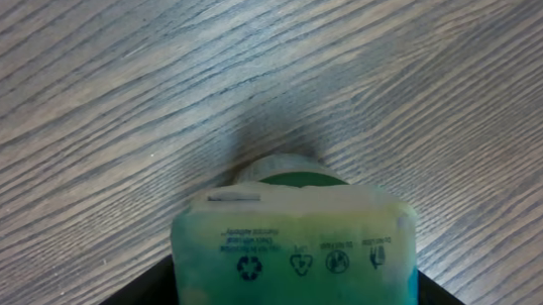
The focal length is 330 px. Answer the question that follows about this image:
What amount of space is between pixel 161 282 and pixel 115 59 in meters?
0.126

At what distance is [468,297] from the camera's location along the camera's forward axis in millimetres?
187

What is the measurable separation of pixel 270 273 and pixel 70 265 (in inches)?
6.12

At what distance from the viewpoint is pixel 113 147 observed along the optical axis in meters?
0.169

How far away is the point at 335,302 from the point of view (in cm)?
6.6

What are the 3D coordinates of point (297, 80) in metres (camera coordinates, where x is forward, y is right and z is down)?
(0.169, 0.014, -0.037)

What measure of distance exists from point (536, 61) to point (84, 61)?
238 mm

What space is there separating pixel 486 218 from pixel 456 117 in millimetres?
62

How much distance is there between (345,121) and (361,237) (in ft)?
0.373

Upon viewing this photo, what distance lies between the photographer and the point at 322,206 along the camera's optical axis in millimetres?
71

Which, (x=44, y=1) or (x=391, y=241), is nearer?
(x=391, y=241)

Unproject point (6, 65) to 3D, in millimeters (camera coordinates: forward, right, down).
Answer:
(163, -127, -42)

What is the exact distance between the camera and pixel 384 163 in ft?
0.578

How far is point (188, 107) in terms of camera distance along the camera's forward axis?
0.169 meters

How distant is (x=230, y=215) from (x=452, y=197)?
0.518 ft

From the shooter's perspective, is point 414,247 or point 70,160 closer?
point 414,247

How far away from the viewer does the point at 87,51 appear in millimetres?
164

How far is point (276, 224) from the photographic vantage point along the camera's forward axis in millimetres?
67

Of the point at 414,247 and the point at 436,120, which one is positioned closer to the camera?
the point at 414,247

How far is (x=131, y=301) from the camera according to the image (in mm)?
67

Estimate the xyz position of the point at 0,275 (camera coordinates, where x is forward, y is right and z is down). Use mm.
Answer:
(174, -140, 64)
